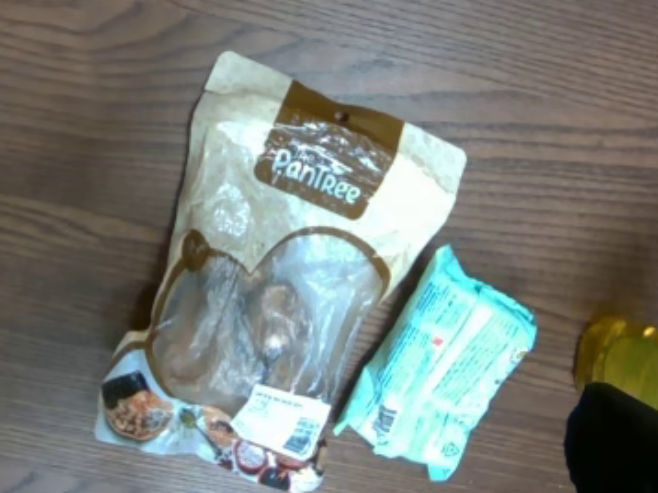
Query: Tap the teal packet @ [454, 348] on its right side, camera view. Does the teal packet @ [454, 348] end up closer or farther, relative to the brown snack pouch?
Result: closer
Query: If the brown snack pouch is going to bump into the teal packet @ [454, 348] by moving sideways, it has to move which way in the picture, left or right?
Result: right
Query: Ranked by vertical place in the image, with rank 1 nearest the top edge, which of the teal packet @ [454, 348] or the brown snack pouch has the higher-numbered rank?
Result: the teal packet
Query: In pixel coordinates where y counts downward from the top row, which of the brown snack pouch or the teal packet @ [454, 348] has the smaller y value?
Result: the brown snack pouch
